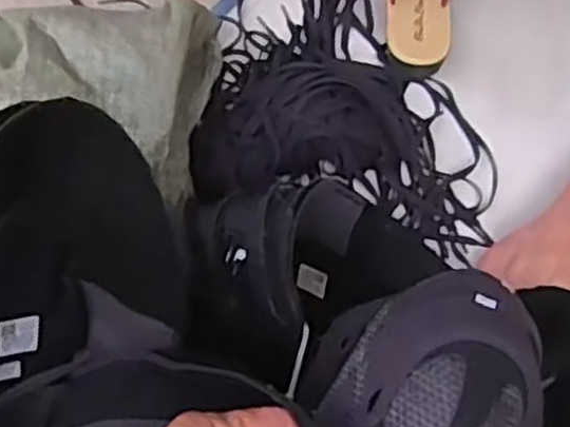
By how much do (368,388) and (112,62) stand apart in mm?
396

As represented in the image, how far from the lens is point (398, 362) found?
0.399m

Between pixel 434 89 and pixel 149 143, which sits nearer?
pixel 149 143

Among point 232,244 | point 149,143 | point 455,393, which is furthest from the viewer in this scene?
point 149,143

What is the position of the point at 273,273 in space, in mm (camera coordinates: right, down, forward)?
(-8, 43, 607)

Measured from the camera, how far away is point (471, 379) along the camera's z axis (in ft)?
1.263

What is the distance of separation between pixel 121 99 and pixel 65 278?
20.9 cm

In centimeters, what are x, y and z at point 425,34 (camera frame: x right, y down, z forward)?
(14.0, -17.8, 80.2)

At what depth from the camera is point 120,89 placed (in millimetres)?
690

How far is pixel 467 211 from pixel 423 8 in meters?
0.210

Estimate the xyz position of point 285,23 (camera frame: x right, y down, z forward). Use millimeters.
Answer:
(1, -199, 844)

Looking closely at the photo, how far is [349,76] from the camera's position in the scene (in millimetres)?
777

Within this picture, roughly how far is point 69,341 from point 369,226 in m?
0.290

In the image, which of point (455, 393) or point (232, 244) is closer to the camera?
point (455, 393)

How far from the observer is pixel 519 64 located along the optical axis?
854 millimetres

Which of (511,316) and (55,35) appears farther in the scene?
(55,35)

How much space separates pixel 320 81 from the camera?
2.494ft

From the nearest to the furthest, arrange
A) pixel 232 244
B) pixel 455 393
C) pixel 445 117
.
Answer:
pixel 455 393 < pixel 232 244 < pixel 445 117

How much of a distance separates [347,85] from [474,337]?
41.0 cm

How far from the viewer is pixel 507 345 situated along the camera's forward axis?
395mm

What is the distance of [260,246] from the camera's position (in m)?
0.621

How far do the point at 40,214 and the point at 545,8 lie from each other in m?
0.602

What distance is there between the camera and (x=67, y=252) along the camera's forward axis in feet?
1.703
